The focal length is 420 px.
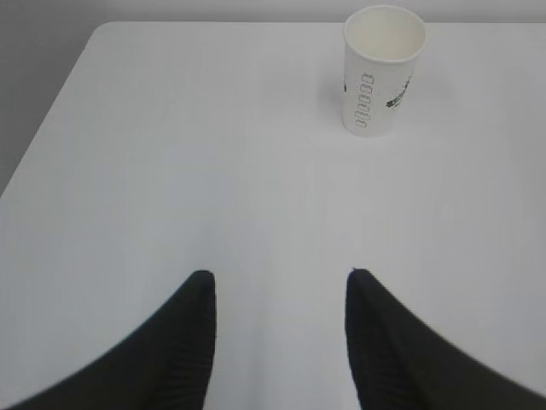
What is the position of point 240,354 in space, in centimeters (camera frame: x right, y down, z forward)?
(-2.7, 13.1, 34.0)

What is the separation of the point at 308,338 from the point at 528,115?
1.214 feet

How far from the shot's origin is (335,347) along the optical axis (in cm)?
34.1

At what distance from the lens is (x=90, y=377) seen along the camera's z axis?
0.231 ft

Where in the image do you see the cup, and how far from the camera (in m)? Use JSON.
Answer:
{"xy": [381, 67], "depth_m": 0.392}

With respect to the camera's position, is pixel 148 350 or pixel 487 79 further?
pixel 487 79

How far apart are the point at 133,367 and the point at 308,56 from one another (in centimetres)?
55.3

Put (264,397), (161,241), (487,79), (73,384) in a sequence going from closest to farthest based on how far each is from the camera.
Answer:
(73,384) → (264,397) → (161,241) → (487,79)

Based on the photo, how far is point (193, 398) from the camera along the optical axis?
0.092 m

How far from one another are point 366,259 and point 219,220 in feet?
0.482

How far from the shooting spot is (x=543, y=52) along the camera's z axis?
56.1cm

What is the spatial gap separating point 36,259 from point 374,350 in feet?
1.296

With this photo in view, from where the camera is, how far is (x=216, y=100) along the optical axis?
0.531 meters

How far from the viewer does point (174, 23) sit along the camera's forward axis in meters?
0.640

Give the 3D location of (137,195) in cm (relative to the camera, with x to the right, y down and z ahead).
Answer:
(-14.2, 0.4, 44.3)

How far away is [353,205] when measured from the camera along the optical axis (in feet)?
1.396

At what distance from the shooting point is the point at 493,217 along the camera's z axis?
1.346 feet

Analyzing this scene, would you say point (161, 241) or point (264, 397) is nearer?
point (264, 397)
